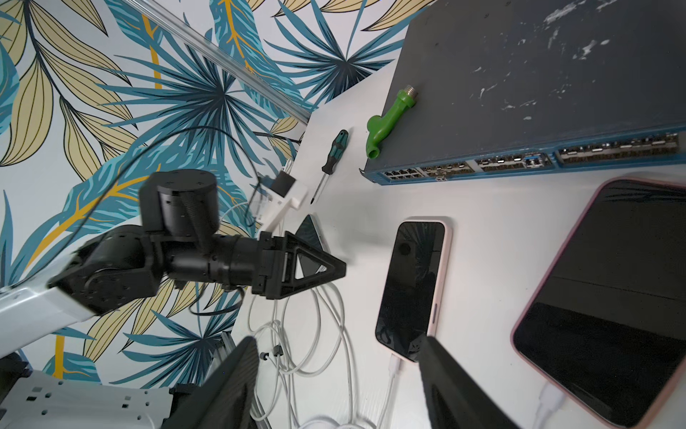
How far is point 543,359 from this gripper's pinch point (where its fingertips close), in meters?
0.186

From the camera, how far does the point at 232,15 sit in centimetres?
59.0

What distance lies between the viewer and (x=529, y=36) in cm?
24.4

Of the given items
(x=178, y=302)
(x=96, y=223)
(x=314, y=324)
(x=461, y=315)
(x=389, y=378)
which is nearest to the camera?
(x=461, y=315)

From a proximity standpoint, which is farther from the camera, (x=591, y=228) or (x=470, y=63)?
(x=470, y=63)

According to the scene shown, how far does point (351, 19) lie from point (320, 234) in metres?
0.421

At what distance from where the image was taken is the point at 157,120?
65.5 cm

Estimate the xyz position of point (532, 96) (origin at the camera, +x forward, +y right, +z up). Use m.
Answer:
(0.221, 0.179, 0.098)

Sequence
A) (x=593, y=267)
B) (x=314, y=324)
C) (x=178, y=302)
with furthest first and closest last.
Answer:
(x=178, y=302), (x=314, y=324), (x=593, y=267)

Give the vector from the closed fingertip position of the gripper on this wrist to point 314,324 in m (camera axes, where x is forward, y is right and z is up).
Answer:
(0.323, -0.039, -0.132)

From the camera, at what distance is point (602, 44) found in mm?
192

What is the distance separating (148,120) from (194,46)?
0.244 metres

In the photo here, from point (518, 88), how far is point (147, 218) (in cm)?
39.0

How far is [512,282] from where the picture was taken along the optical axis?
221 millimetres

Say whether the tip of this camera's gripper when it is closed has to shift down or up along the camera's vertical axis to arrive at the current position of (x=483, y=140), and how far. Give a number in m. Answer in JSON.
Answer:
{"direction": "up", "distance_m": 0.117}

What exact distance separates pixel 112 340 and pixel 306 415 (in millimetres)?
587

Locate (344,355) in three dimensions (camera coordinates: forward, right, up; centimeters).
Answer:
(34.2, 1.0, -19.1)

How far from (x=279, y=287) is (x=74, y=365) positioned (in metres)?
0.693

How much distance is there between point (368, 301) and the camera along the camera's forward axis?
1.127 feet

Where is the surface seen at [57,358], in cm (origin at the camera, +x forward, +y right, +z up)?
(56.0, -65.1, -32.0)

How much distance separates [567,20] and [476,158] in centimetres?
13.3

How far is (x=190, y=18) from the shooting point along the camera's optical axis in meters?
0.647

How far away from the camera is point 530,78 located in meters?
0.228

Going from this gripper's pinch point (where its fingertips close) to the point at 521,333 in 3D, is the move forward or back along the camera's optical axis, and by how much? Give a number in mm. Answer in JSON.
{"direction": "forward", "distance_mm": 102}

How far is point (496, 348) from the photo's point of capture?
212 mm

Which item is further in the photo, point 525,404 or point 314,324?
point 314,324

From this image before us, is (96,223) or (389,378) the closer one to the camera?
(389,378)
